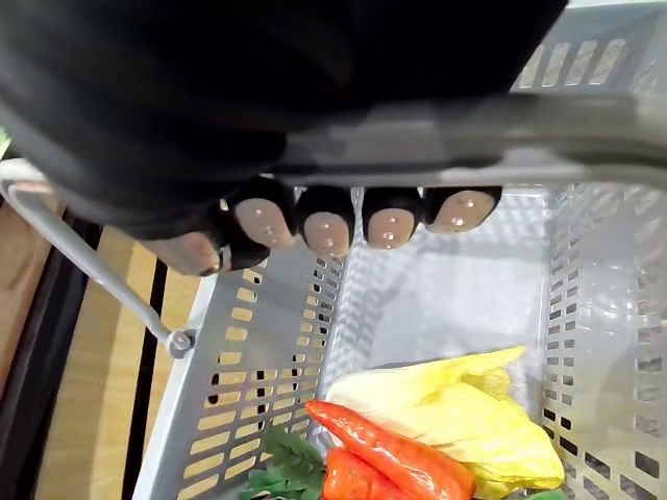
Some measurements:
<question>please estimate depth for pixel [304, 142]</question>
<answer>0.066 m.</answer>
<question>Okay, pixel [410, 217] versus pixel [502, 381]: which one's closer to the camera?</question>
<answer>Pixel [410, 217].</answer>
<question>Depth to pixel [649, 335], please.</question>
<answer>0.127 m.</answer>
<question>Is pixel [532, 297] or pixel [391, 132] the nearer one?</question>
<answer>Pixel [391, 132].</answer>
